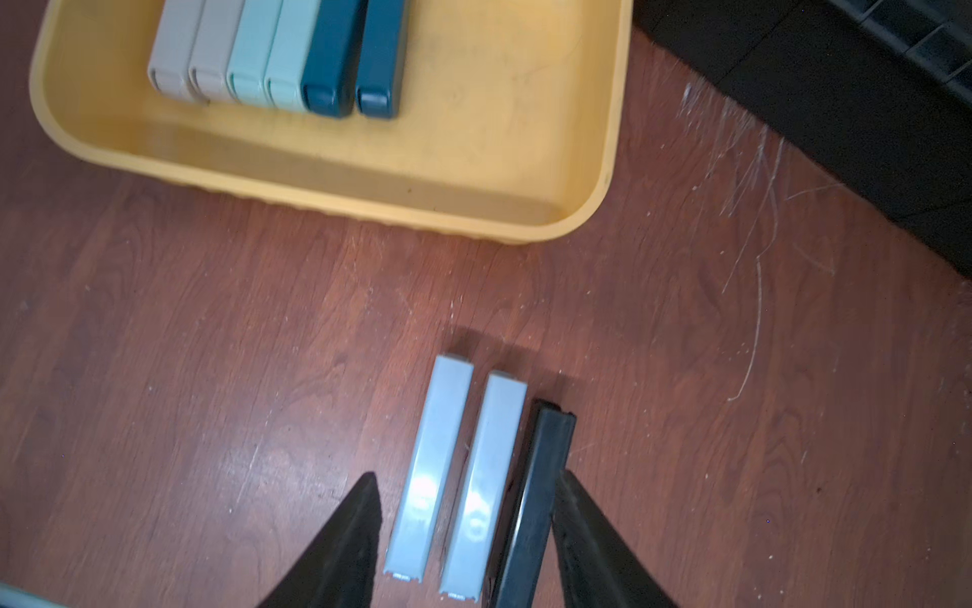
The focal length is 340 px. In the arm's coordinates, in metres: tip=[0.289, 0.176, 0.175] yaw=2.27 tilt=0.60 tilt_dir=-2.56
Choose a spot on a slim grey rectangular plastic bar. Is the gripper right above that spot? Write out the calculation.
Slim grey rectangular plastic bar: at (406, 556)
Going straight down, the gripper lands at: (459, 411)
Error right in the picture ~ -0.032 m
Error up in the picture ~ -0.083 m
Picture right, in the arm's axes = (cos(yaw), sin(yaw)) = (cos(2.27), sin(2.27)) = (-0.644, 0.765)
Picture up, in the arm's axes = (-sin(yaw), cos(yaw)) = (-0.765, -0.644)
Move = error right * picture right + error up * picture up = -0.032 * (-0.644, 0.765) + (-0.083) * (-0.765, -0.644) = (0.084, 0.029) m
Target = tip + move = (0.289, 0.176) + (0.084, 0.029) = (0.373, 0.205) m
Distance to move = sqrt(0.084**2 + 0.029**2) = 0.089 m
Lined up (within 0.02 m)? 0.089 >= 0.02, so no
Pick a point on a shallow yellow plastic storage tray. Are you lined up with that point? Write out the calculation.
Shallow yellow plastic storage tray: at (491, 161)
Going straight down, the gripper lands at: (459, 411)
Error right in the picture ~ 0.025 m
Error up in the picture ~ 0.182 m
Picture right, in the arm's axes = (cos(yaw), sin(yaw)) = (cos(2.27), sin(2.27)) = (-0.644, 0.765)
Picture up, in the arm's axes = (-sin(yaw), cos(yaw)) = (-0.765, -0.644)
Move = error right * picture right + error up * picture up = 0.025 * (-0.644, 0.765) + 0.182 * (-0.765, -0.644) = (-0.155, -0.098) m
Target = tip + move = (0.289, 0.176) + (-0.155, -0.098) = (0.134, 0.078) m
Distance to move = sqrt((-0.155)**2 + (-0.098)**2) = 0.183 m
Lined up (within 0.02 m)? 0.183 >= 0.02, so no
